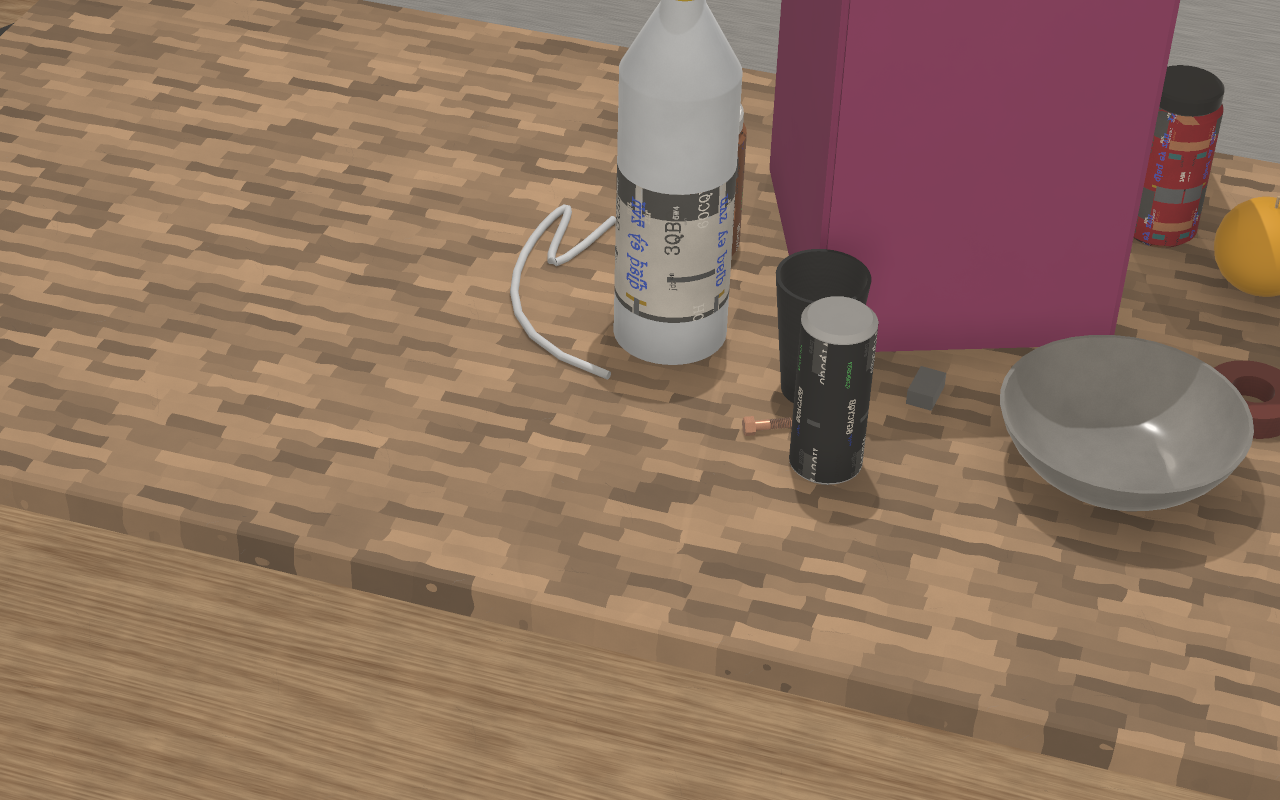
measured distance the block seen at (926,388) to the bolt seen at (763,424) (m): 0.13
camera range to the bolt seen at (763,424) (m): 1.64
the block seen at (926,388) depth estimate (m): 1.67
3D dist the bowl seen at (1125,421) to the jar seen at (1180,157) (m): 0.25
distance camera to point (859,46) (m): 1.55
